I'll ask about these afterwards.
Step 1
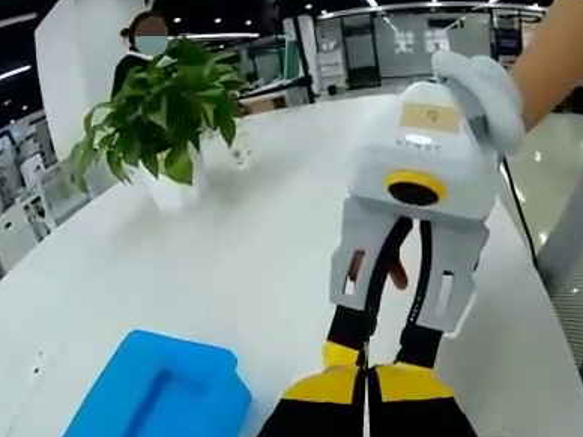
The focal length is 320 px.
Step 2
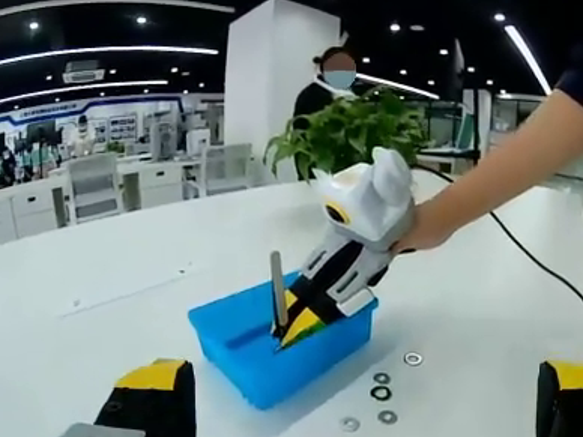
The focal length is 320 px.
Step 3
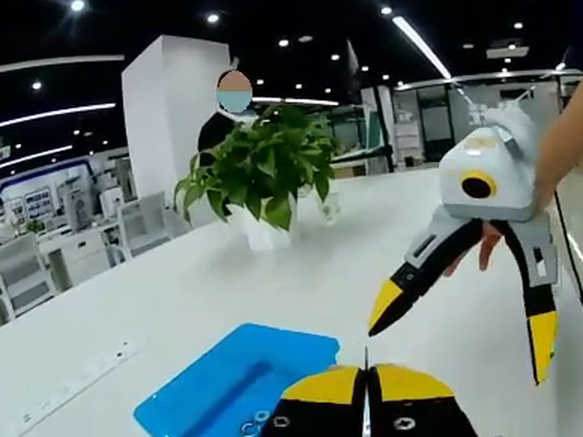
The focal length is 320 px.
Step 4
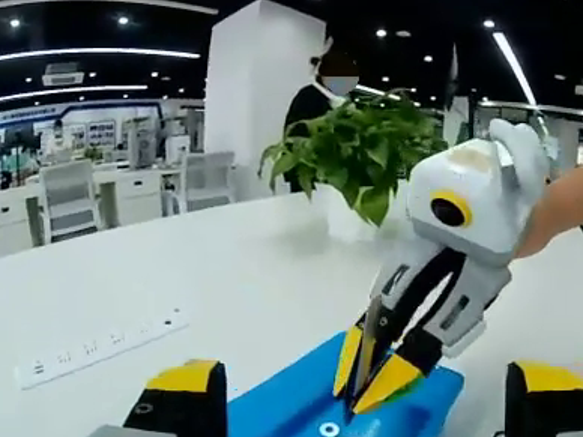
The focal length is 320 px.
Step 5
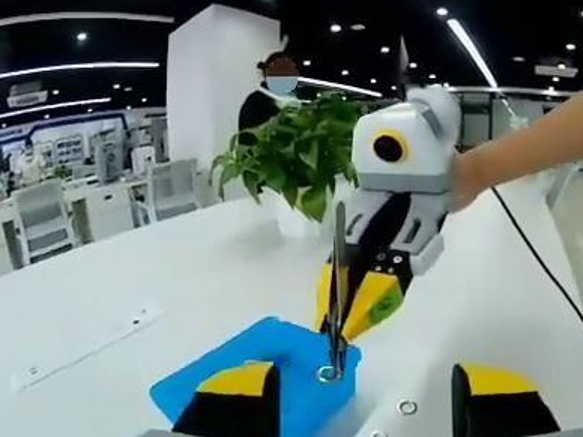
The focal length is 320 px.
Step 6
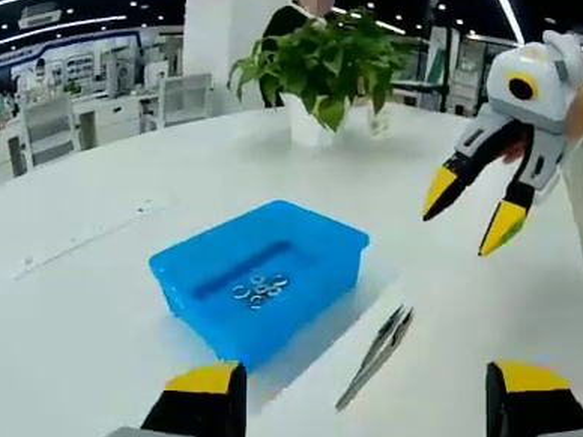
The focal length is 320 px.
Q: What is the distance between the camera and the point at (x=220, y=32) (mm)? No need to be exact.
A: 2890
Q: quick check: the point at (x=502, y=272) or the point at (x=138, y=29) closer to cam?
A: point at (x=502, y=272)
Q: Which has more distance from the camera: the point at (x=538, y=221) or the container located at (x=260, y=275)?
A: point at (x=538, y=221)
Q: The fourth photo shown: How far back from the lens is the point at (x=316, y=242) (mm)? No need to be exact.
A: 703
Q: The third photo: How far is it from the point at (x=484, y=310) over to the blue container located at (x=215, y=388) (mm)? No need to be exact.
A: 319
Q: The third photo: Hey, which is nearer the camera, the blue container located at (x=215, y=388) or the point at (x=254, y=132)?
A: blue container located at (x=215, y=388)
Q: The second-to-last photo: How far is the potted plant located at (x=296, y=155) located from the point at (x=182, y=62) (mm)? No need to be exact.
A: 3502
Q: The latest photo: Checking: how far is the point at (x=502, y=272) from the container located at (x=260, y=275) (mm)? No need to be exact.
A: 274
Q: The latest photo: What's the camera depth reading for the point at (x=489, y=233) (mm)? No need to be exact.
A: 211
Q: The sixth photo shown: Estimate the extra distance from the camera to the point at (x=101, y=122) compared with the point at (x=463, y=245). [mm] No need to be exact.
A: 1793
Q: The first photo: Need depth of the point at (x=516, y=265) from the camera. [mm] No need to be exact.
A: 269
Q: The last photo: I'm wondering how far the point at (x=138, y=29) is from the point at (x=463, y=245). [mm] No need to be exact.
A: 6505
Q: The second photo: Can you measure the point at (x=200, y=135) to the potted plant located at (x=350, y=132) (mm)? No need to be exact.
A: 3245
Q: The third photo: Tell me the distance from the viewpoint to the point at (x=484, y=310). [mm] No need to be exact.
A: 318
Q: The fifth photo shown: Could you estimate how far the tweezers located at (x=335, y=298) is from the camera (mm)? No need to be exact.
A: 196
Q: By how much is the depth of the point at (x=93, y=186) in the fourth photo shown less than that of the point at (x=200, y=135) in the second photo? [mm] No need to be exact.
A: 1459
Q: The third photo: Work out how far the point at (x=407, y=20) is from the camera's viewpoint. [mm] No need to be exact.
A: 3546
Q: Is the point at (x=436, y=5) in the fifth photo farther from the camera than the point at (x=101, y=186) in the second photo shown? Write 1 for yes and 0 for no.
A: 1
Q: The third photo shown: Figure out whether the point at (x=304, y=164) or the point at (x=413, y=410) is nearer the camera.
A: point at (x=413, y=410)
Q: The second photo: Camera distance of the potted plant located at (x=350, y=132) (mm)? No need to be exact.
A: 674
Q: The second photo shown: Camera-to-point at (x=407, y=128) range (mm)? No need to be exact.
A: 704
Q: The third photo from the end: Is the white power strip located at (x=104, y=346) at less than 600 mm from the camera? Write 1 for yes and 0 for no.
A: 1
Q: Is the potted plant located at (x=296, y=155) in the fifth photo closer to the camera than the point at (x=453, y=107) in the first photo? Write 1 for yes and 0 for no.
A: 0
